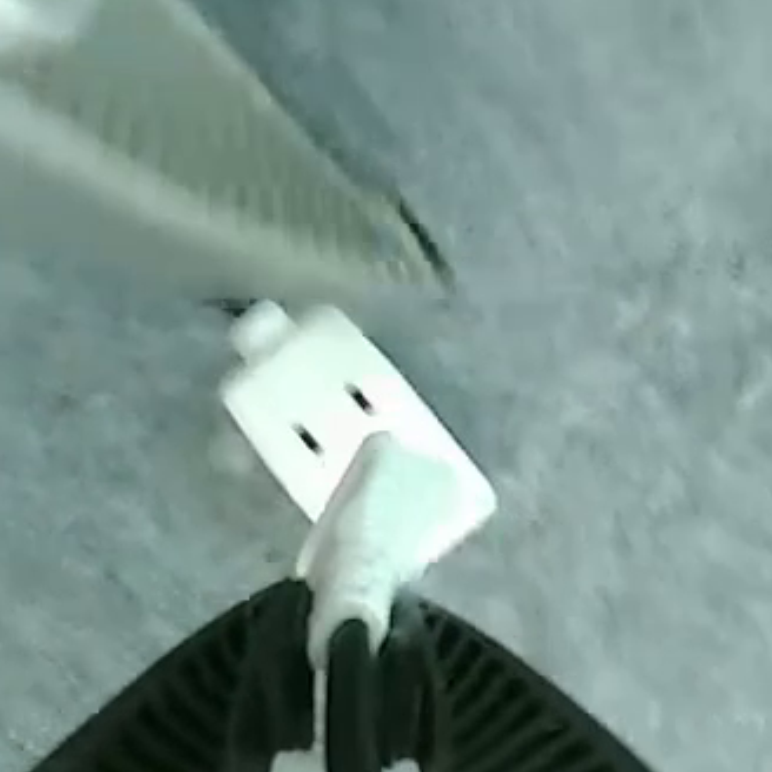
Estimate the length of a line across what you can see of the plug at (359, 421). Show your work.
Actual span ≈ 2.9 cm
Opposite edges: (282, 488), (405, 382)
Span in the image = √((405 - 282)² + (488 - 382)²) = 162 px
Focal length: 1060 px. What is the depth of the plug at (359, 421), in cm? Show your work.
Distance from the camera = focal length × actual span / span in the image = 1060 × 2.9 / 162 = 19.0 cm
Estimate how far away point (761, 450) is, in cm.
22.2
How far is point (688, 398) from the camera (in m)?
0.220
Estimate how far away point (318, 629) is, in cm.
12.1
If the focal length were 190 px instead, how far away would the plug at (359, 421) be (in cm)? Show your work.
Distance from the camera = focal length × actual span / span in the image = 190 × 2.9 / 162 = 3.4 cm
